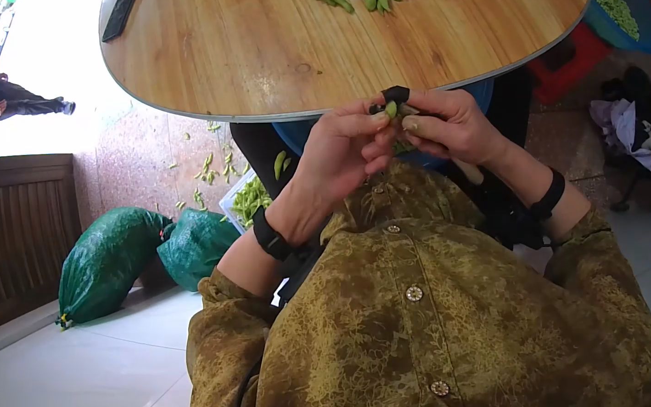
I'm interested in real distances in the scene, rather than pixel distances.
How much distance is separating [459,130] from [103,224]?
1478 mm

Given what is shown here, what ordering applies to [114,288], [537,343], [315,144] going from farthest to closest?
[114,288], [315,144], [537,343]

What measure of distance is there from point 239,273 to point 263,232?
0.058 m

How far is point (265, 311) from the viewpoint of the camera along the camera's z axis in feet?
0.965

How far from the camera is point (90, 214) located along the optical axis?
152.4cm

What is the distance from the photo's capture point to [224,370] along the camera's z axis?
206mm

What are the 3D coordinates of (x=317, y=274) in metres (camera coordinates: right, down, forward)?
(-0.007, 0.058, 0.229)

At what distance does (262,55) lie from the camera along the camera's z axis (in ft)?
1.082

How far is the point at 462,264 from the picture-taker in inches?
8.04

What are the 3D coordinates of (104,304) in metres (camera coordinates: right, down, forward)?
(-0.967, 0.414, 0.879)

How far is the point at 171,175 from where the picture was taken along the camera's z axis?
127.0 cm

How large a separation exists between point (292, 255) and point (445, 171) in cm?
30.1

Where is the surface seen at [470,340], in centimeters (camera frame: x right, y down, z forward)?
(9.5, 9.0, 15.2)

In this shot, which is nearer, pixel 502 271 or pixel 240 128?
pixel 502 271

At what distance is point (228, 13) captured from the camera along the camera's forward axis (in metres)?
0.333

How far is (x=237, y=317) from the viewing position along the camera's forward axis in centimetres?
27.7

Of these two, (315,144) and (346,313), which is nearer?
(346,313)

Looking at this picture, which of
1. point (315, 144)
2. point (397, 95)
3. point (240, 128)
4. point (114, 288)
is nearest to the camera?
point (397, 95)

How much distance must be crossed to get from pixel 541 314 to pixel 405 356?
103 mm

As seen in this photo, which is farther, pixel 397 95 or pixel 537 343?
pixel 397 95

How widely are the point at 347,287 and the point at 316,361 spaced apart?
0.202ft

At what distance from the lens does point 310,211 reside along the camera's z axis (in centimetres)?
29.0

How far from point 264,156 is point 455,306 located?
1.496ft
